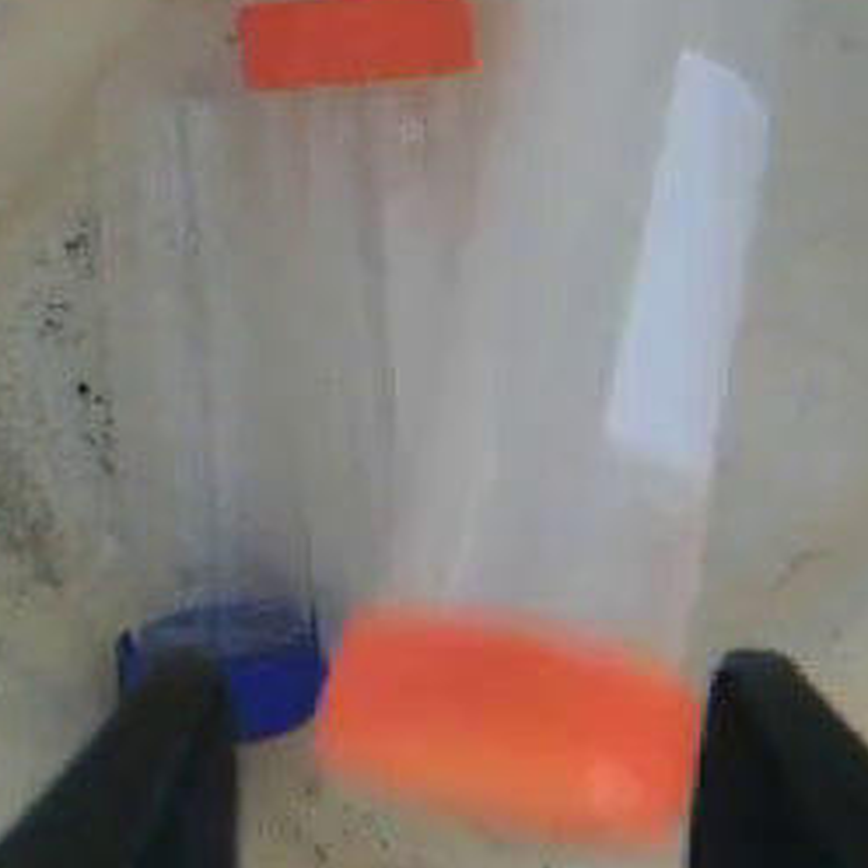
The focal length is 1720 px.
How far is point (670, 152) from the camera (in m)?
0.25
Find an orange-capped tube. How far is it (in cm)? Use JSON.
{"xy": [628, 183], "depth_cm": 25.0}
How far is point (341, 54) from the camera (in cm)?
26.6
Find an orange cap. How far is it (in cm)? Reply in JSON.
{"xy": [379, 36], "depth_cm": 26.4}
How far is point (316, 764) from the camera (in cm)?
29.5
